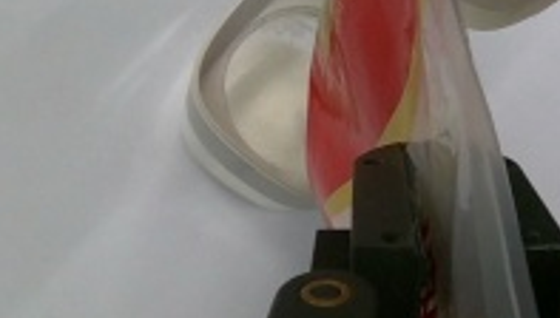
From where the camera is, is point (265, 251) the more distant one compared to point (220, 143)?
yep

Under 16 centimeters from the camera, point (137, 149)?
nope

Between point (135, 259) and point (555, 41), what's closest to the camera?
point (135, 259)

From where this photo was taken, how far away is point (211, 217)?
about 29.8 centimeters

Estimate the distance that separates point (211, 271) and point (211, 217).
about 2.5 centimeters

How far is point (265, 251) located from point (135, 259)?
about 5.9 centimeters

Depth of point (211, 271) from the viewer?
about 29.5 centimeters

